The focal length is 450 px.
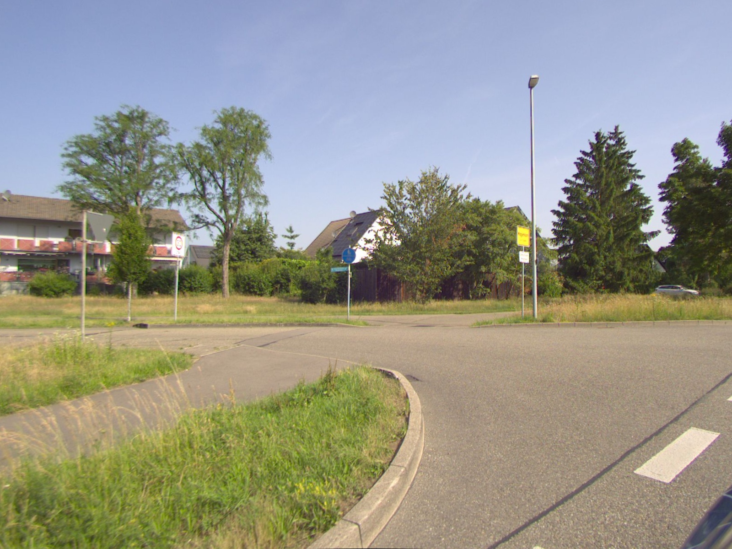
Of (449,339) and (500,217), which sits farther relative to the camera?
(500,217)

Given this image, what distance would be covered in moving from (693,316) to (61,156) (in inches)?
1524

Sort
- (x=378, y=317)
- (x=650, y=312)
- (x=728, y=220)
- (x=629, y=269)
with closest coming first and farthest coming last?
(x=650, y=312) < (x=378, y=317) < (x=728, y=220) < (x=629, y=269)

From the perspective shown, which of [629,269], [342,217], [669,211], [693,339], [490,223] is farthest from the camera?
[342,217]

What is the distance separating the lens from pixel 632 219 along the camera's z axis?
128 ft

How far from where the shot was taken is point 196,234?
3128cm

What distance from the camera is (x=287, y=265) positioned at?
41.2 m

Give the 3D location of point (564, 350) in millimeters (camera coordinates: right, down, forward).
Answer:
(4044, 1480, 9187)

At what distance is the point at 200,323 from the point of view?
54.9 ft

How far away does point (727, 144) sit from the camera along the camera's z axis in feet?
78.4

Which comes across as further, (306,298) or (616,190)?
(616,190)

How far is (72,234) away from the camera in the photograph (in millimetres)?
44305

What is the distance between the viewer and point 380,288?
30273mm

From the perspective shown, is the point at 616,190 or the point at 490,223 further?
the point at 616,190

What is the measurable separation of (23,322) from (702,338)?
23.3m

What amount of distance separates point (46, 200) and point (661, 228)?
190ft

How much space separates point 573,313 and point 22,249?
4536cm

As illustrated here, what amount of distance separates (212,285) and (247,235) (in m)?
12.4

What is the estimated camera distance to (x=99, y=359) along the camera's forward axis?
756 centimetres

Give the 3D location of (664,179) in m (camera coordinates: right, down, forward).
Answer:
(17.56, -5.36, 26.34)

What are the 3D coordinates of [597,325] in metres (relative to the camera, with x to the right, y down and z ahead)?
(7.19, 1.52, 14.00)

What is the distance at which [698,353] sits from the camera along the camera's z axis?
28.1 feet

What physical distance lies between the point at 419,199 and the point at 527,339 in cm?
1529
